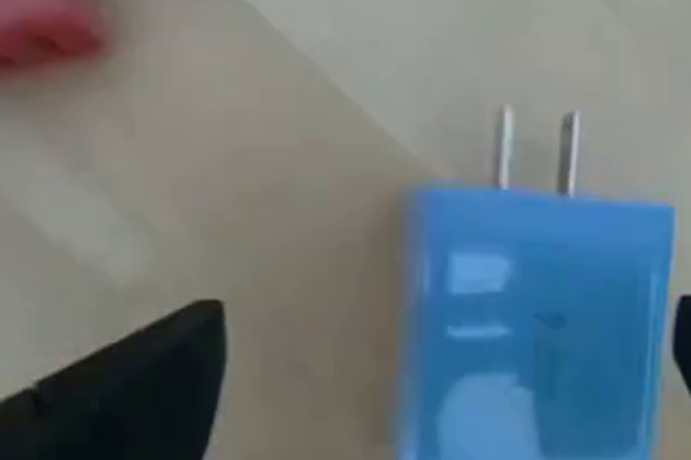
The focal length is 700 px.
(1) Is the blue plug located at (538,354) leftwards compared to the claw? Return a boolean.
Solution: false
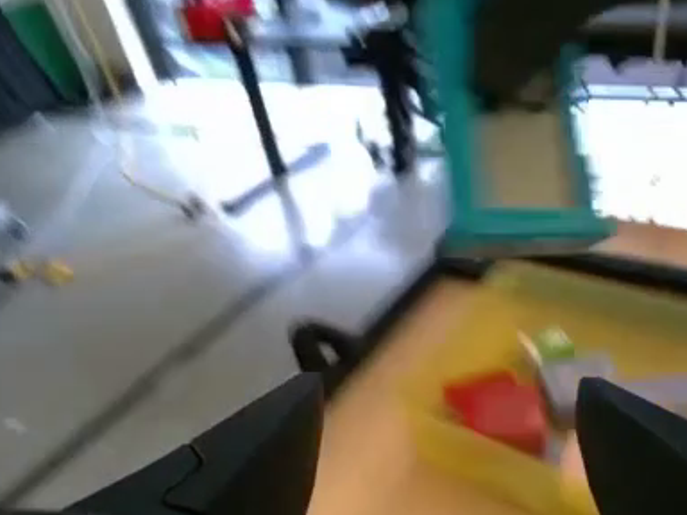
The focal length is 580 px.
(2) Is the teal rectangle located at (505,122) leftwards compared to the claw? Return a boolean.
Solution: false
